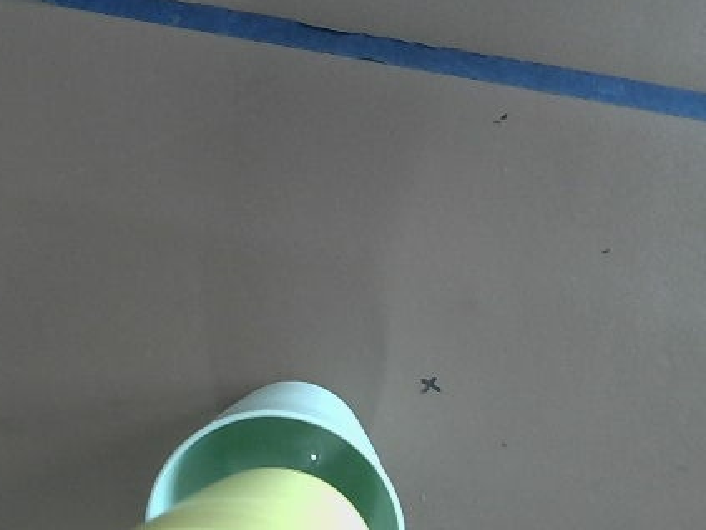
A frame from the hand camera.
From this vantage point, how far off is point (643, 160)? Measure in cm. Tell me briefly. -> The camera's distance to point (643, 160) comes out to 29.6 centimetres.
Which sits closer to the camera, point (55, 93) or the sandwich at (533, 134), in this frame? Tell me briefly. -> I can't see the sandwich here.
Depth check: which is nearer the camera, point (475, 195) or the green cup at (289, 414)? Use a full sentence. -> Of point (475, 195) and the green cup at (289, 414), the shallower in depth is the green cup at (289, 414).
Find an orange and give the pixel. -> I don't see any orange in this image.
